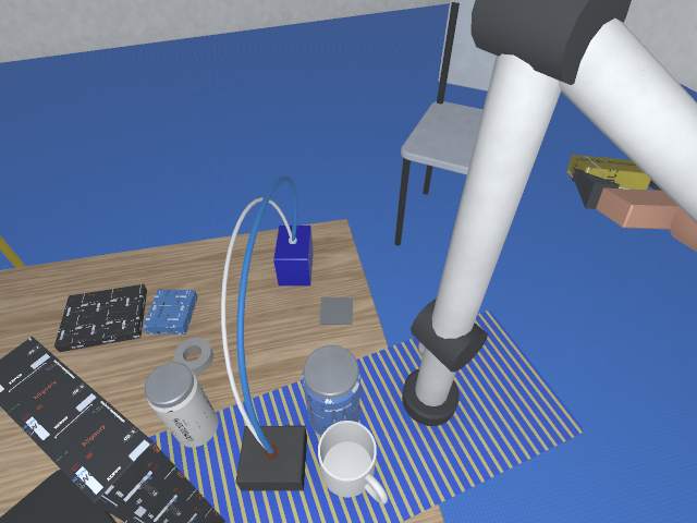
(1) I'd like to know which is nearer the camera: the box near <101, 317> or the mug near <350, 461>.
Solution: Looks like the mug.
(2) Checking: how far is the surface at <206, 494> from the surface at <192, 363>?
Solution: Approximately 20.9 centimeters.
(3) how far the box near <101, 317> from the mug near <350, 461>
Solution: 52.3 centimeters or so.
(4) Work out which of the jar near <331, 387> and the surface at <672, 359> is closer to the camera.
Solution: I'd say the jar near <331, 387>.
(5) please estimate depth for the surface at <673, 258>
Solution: It's about 177.5 centimeters away.
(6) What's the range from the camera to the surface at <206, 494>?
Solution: The surface at <206, 494> sits about 61.4 centimeters away.
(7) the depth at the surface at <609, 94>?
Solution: About 28.6 centimeters from the camera.
